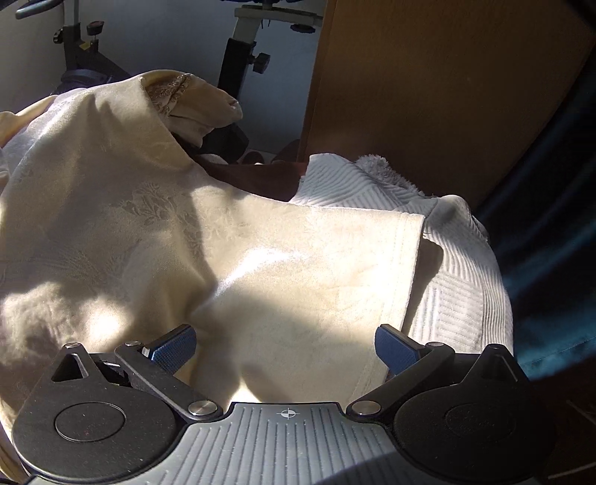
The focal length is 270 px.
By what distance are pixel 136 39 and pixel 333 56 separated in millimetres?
1008

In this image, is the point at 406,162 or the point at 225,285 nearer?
the point at 225,285

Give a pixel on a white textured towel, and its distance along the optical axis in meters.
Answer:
(454, 283), 0.184 meters

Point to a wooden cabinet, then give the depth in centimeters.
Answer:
[428,93], 26.2 centimeters

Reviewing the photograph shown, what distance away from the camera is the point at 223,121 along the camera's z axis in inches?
12.71

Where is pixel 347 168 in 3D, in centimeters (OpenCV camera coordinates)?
(6.2, -8.9, 26.1)

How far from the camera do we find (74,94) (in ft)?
0.573

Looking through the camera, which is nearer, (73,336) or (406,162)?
(73,336)

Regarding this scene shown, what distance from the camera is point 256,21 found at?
43.0 centimetres

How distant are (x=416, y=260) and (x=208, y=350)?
14.7 centimetres

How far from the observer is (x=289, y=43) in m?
0.687

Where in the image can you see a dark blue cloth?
(551, 224)

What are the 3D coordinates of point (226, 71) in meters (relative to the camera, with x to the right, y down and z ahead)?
(-0.138, -0.441, 0.544)

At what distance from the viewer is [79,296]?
11.8 cm

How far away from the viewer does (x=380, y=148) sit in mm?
358

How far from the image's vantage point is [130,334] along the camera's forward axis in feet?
0.413

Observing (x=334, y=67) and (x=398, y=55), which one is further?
(x=334, y=67)

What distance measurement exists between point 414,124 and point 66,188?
38.0 cm

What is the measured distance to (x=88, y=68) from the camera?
539 millimetres

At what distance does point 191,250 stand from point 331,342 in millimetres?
118
